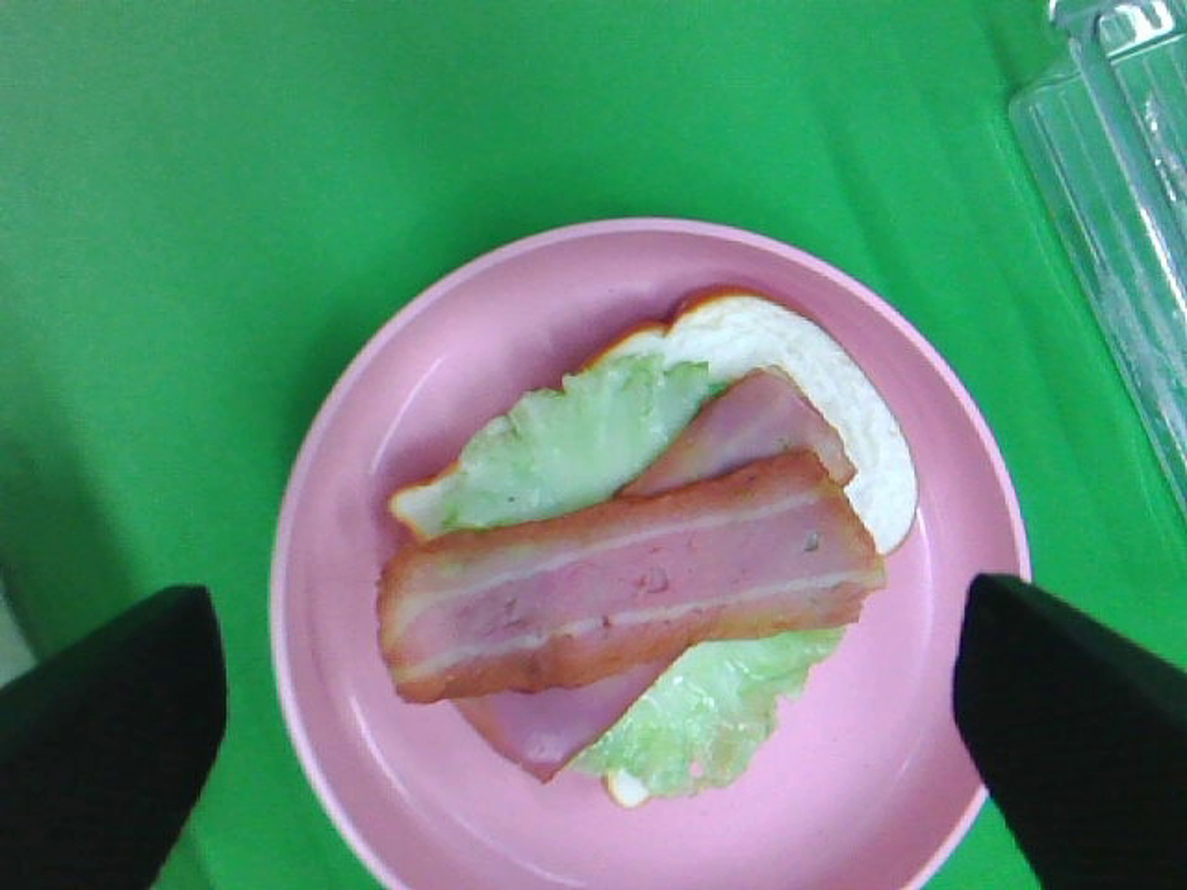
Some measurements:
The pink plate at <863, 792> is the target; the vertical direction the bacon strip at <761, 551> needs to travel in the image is down.
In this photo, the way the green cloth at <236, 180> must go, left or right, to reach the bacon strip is right.
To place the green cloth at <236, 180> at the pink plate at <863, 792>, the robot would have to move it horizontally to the right in the image.
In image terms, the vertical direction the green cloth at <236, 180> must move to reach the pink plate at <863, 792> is down.
